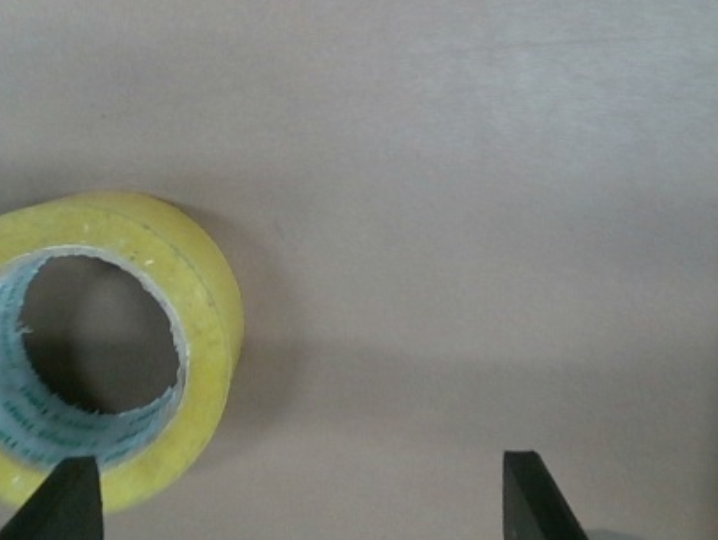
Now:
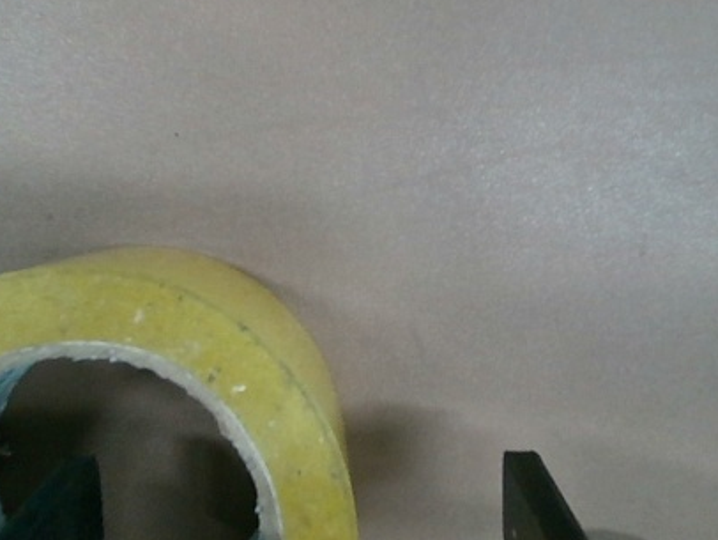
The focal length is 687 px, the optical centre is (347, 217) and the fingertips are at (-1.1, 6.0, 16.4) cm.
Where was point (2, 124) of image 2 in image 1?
out of view
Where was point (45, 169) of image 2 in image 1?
[22, 148]
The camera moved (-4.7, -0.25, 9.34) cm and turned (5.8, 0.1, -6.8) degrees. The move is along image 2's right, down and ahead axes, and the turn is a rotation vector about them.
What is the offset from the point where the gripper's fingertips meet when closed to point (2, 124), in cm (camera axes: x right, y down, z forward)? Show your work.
In image 1: out of view, so can't triangulate
Depth by eye: about 16.7 cm
Right of the camera = (x - centre x) * depth / focal length = (2 - 347) * 16.7 / 687 = -8.4 cm
Down from the camera = (y - centre y) * depth / focal length = (124 - 217) * 16.7 / 687 = -2.3 cm
From the fingertips = (right, down, depth) - fingertips = (-8.4, -2.3, 16.7) - (-1.1, 6.0, 16.4) = (-7.3, -8.3, 0.3) cm
Between the fingers? no
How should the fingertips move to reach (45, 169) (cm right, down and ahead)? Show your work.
In image 1: (22, 148)
Lens distortion: small
Corrected for the turn = (22, 148) rotated by (-5.8, -0.1, 6.8) degrees = (29, 180)
Parallax in x = 29 - 45 = -16 px
Pixels from centre = 29 - 347 = -318 px
Depth = (focal length * move right - pixels from centre * move ahead) / parallax = (687 * (-4.7) - (-318) * 9.34) / (-16) = (-3228.9 - (-2970.12)) / (-16) = -258.78 / (-16) = 16.2 cm
Right of the camera = (x - centre x) * depth / focal length = (45 - 347) * 16.2 / 687 = -7.1 cm
Down from the camera = (y - centre y) * depth / focal length = (169 - 217) * 16.2 / 687 = -1.1 cm
From the fingertips = (right, down, depth) - fingertips = (-7.1, -1.1, 16.2) - (-1.1, 6.0, 16.4) = (-6.0, -7.1, -0.2) cm
Between the fingers? no
